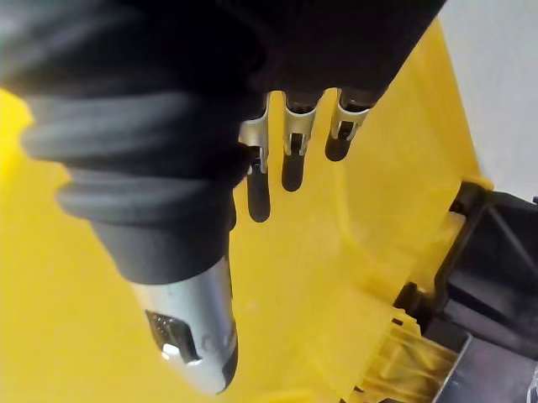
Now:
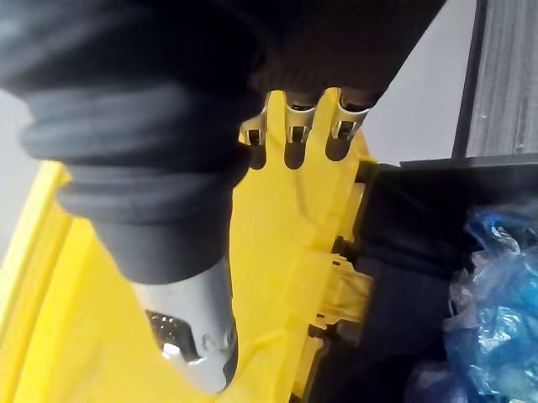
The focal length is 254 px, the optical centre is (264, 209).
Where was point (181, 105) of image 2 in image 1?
on the gripper
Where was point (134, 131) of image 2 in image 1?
on the gripper
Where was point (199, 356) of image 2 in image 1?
on the gripper
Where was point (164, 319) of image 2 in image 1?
on the gripper
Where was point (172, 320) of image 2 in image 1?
on the gripper
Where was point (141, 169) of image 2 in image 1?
on the gripper
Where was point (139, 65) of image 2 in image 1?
on the gripper
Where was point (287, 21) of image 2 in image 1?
on the gripper
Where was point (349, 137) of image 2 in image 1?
on the gripper
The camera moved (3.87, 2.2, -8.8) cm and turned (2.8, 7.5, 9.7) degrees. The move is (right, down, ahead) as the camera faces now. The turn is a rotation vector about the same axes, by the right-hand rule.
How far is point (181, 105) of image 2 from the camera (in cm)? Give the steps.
Same point in image 1: it moves with the camera, so can't triangulate
Estimated depth ≈ 4.5 cm
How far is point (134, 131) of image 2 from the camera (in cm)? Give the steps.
Same point in image 1: it moves with the camera, so can't triangulate
Estimated depth ≈ 4.5 cm
